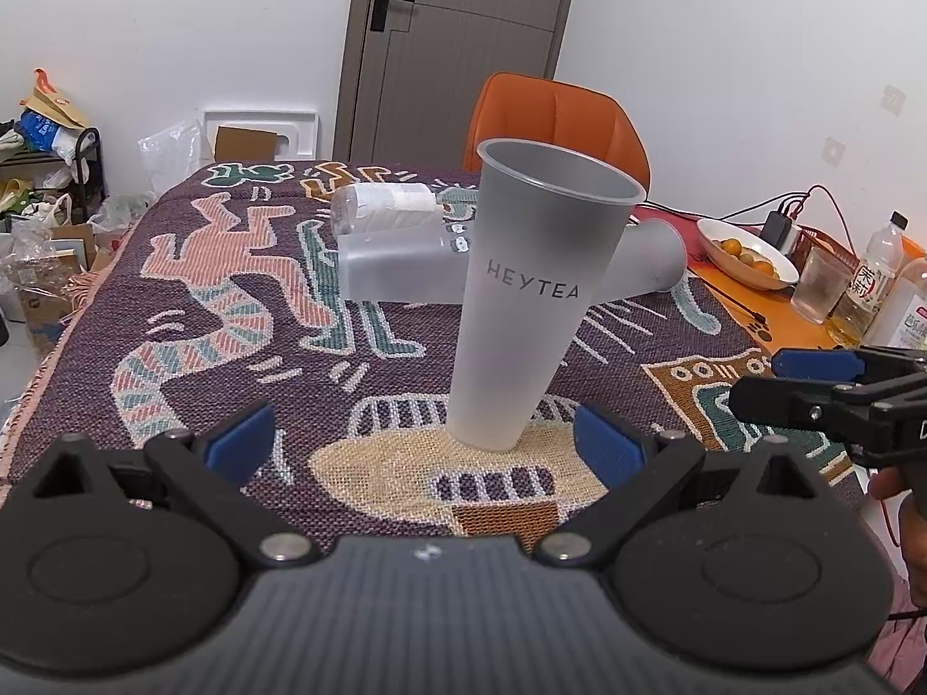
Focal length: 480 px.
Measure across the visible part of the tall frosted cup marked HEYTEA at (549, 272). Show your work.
Physical size ≈ 15.4 cm
Endpoints: (534, 411), (563, 149)
Size in pixels = √((563 - 534)² + (411 - 149)²) = 264 px
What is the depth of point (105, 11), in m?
1.278
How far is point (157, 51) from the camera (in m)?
1.442
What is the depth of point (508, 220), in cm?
21.0
